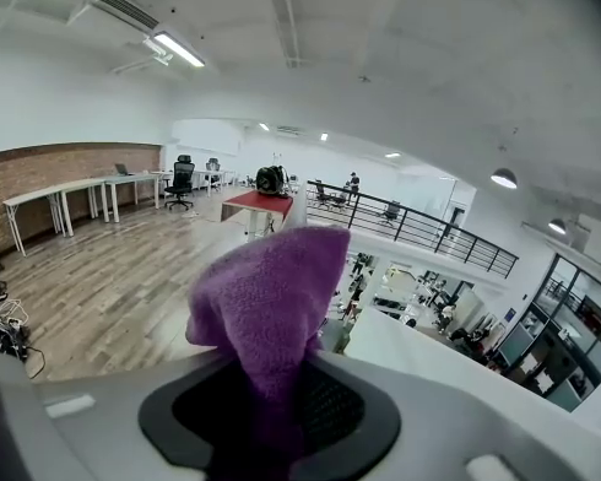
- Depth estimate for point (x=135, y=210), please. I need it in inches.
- Point (x=135, y=210) sits about 119.5 inches away.
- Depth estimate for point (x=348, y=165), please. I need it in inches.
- Point (x=348, y=165) sits about 309.5 inches away.
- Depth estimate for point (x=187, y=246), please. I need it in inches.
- Point (x=187, y=246) sits about 89.0 inches away.
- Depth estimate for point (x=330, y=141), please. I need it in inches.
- Point (x=330, y=141) sits about 299.1 inches away.
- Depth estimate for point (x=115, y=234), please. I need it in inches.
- Point (x=115, y=234) sits about 78.4 inches away.
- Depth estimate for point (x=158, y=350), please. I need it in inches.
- Point (x=158, y=350) sits about 34.3 inches away.
